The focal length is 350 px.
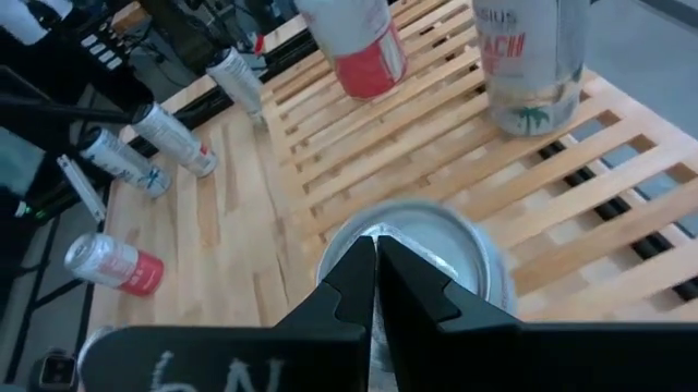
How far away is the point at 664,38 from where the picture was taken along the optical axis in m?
1.350

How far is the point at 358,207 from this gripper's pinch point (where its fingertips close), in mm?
169

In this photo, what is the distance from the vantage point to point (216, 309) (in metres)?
0.495

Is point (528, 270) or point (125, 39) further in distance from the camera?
point (125, 39)

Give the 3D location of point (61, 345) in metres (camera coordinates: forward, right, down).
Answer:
(1.905, -1.550, 0.831)

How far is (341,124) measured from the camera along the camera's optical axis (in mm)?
334

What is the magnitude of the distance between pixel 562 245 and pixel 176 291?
0.530 meters

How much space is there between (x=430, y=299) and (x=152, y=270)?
58.5 centimetres

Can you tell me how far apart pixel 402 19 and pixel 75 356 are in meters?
0.677

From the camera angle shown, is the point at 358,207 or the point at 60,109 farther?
the point at 60,109

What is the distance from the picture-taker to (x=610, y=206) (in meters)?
0.214

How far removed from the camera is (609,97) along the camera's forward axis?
0.239 meters

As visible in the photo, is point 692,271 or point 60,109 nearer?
point 692,271

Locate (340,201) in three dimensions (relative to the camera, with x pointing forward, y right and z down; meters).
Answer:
(0.295, -0.005, 0.007)

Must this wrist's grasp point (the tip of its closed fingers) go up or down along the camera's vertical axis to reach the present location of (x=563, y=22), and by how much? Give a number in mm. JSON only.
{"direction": "up", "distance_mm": 104}

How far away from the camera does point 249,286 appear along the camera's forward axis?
19.39 inches

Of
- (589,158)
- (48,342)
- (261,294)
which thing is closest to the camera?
(589,158)

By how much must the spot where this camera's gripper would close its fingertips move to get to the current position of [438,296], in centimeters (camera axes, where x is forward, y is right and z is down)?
(-4.2, 0.7, 0.1)

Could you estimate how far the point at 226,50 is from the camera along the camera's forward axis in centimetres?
55.6

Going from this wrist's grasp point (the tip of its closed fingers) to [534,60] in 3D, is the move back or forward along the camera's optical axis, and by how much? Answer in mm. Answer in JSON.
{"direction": "forward", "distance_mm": 83}

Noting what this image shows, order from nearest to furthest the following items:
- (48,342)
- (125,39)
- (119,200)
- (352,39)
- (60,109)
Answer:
(352,39) < (60,109) < (119,200) < (125,39) < (48,342)

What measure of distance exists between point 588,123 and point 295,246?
0.371 m

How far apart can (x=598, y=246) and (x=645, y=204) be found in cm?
3.6

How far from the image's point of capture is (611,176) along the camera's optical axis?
0.211 m

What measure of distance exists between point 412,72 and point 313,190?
14.2cm

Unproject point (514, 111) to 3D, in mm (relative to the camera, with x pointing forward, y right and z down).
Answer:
(230, 109, -53)

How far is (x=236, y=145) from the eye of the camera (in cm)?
67.7
